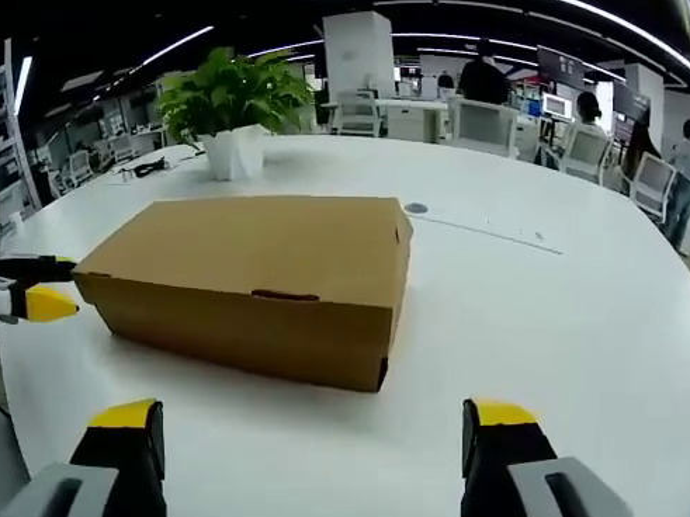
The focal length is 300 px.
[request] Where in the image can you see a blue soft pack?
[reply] not in view
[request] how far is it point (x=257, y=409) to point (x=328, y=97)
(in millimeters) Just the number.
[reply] 5589
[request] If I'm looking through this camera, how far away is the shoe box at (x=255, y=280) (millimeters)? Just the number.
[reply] 174
